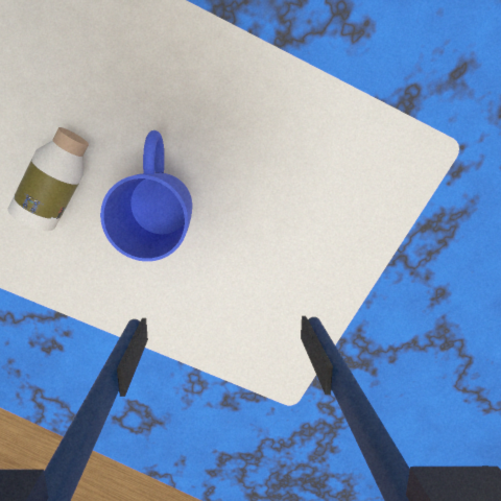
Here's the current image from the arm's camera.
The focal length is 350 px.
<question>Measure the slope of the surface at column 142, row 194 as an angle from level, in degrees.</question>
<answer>0°</answer>
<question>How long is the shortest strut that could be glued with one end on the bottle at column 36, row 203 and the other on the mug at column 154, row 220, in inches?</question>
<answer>1.8 inches</answer>
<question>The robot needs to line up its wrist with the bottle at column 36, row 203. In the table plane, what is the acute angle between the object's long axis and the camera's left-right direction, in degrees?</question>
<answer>55°</answer>
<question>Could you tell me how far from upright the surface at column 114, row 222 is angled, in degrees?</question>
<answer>2°</answer>
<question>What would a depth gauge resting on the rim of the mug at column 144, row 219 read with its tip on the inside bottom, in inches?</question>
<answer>2.8 inches</answer>
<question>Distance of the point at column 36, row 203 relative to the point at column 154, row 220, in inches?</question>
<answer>4.5 inches</answer>
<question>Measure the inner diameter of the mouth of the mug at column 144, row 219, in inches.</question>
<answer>2.8 inches</answer>
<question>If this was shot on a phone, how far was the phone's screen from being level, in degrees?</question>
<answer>17°</answer>
